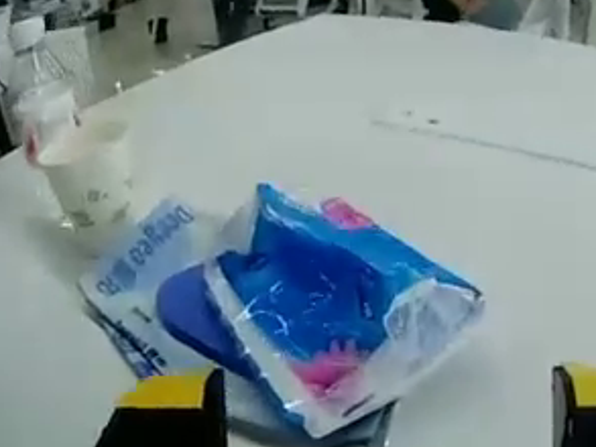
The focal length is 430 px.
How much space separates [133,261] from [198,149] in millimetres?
194

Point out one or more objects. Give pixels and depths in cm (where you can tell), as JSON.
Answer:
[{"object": "white paper cup", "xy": [92, 177], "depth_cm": 27.2}, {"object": "blue plastic packet", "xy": [340, 299], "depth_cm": 19.0}, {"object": "clear bottle", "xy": [35, 96]}]

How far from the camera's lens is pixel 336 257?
0.608 feet

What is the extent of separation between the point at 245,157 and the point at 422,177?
17.0 cm

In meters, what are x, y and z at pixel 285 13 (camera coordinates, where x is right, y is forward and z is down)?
(-0.136, 2.783, -1.467)

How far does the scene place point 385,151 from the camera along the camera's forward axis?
0.39m

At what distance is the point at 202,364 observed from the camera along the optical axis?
0.718 feet

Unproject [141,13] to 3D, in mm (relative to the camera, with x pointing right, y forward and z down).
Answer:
(-2214, 4988, -2686)

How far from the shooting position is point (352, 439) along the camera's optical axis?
0.16 meters

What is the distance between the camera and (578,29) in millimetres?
2255

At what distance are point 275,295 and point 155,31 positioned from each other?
5.39m

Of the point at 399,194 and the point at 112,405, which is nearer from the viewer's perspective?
the point at 112,405

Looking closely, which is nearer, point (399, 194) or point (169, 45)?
point (399, 194)

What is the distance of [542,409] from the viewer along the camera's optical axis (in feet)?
0.55

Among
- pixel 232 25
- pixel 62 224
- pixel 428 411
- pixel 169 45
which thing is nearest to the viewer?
pixel 428 411

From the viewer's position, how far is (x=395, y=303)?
0.15 meters

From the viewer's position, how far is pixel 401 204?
12.58 inches

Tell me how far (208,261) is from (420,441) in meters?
0.17
